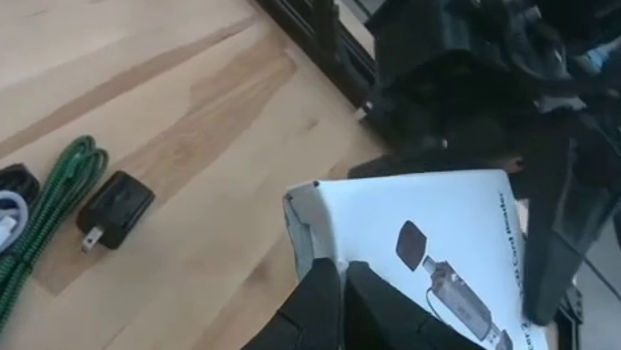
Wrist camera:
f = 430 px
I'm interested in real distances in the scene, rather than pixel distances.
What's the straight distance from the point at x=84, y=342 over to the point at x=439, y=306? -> 22.1 centimeters.
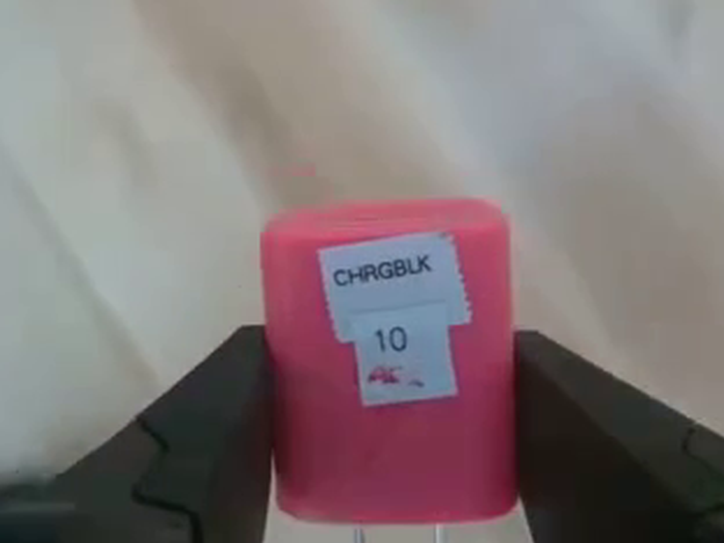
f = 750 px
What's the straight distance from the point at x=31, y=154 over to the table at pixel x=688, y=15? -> 14.5 centimeters.
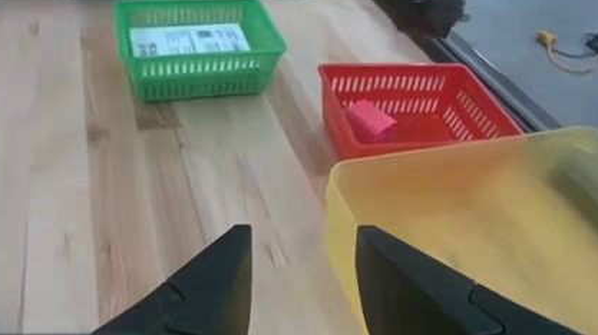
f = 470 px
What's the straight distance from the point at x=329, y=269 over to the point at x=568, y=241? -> 20.5 centimeters.
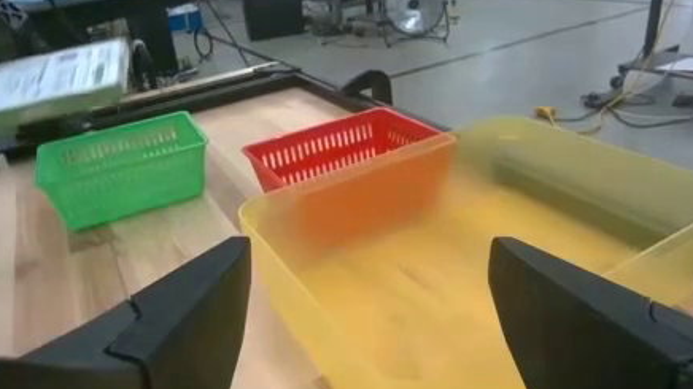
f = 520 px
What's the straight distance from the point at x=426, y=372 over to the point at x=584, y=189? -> 19.9 centimeters.
